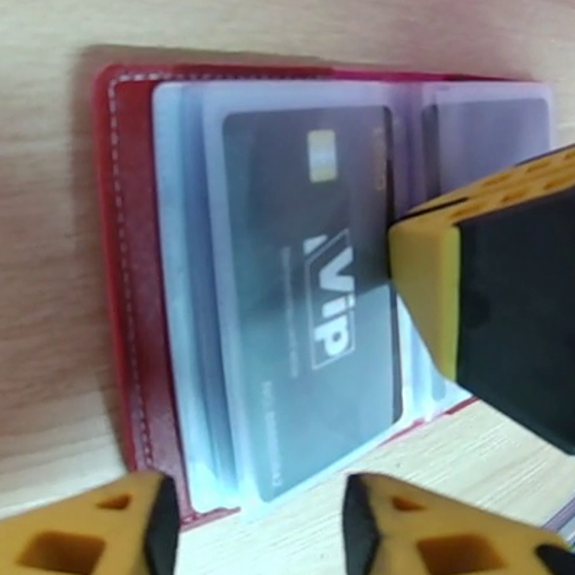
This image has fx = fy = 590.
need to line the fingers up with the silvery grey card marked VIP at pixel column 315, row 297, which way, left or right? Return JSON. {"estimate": "right"}
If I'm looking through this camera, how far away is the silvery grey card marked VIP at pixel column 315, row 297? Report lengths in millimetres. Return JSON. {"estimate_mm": 129}
